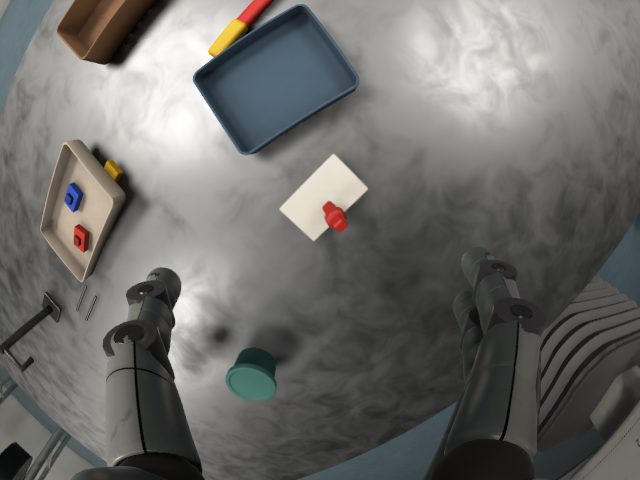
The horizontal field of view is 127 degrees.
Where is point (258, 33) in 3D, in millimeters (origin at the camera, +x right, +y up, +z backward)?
(-63, 211, -237)

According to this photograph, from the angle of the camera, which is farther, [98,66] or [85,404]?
[85,404]

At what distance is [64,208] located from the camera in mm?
308

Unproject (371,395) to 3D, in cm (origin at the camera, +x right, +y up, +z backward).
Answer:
(8.3, -25.2, -41.5)

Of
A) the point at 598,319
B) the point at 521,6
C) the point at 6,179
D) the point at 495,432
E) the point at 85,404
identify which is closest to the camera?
the point at 495,432

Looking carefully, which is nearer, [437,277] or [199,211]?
[199,211]

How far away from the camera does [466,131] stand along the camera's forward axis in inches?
11.17

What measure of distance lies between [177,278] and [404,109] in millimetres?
273

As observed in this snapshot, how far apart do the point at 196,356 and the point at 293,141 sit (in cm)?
34.5

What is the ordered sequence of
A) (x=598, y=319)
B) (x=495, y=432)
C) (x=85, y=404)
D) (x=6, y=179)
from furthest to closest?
(x=85, y=404) > (x=598, y=319) > (x=6, y=179) > (x=495, y=432)

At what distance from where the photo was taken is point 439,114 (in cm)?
27.9

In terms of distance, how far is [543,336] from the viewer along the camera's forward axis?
46.1cm

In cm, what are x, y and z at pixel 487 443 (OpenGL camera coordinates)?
(2.7, -3.3, -3.2)

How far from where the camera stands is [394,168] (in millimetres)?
301

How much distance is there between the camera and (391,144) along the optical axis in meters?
0.29

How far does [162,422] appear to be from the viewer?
1.85 inches

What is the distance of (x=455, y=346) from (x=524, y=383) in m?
0.40

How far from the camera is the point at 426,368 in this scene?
0.40 meters

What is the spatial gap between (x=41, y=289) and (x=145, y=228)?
34.2cm

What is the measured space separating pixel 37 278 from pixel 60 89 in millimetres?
355

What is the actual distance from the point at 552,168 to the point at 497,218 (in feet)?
0.38

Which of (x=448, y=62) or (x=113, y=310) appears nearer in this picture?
(x=448, y=62)

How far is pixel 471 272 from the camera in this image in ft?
0.35
